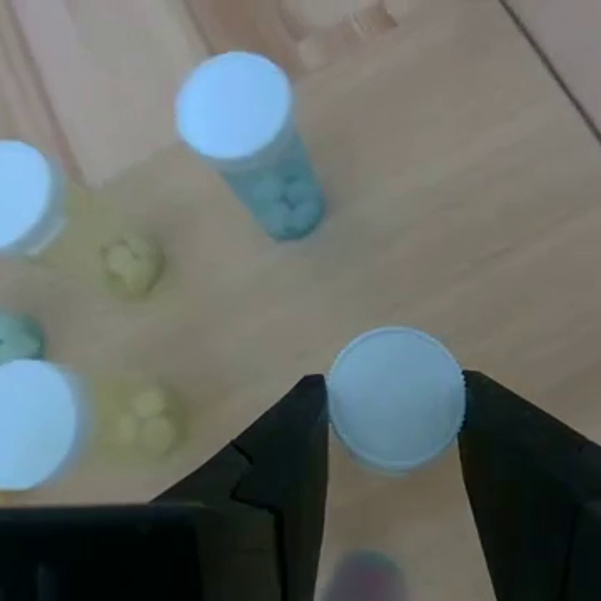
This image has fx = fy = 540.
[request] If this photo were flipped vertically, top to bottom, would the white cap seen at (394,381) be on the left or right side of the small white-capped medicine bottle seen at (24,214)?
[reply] right
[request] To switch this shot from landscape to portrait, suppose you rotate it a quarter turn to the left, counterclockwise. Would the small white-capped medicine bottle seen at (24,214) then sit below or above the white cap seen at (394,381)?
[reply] below
